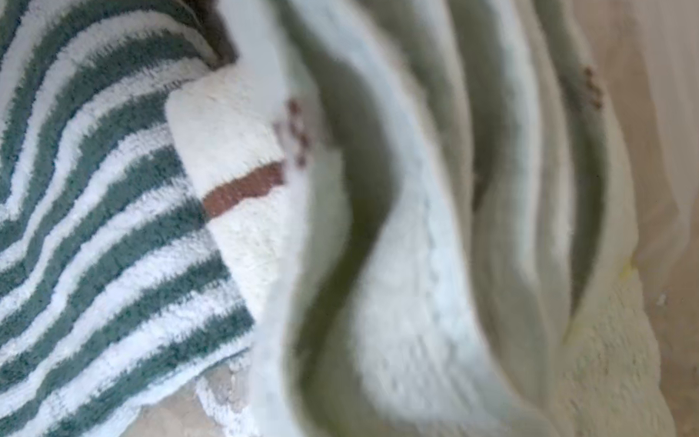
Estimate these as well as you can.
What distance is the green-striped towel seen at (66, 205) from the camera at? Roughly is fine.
18 cm
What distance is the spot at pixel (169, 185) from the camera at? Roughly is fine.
16 cm
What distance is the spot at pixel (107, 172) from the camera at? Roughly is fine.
17 cm
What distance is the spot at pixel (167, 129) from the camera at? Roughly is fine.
16 cm
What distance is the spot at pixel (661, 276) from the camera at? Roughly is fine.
11 cm
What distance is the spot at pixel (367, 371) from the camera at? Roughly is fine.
8 cm
